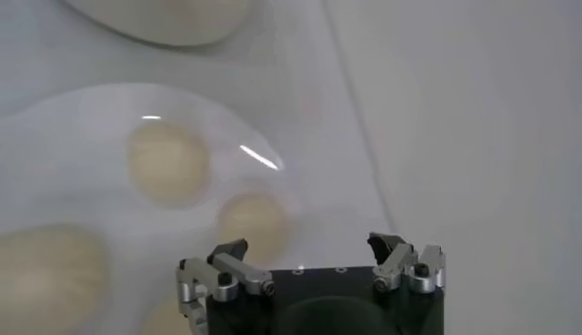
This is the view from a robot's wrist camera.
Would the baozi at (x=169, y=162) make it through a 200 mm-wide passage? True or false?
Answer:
true
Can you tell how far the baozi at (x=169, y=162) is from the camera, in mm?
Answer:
321 mm from the camera.
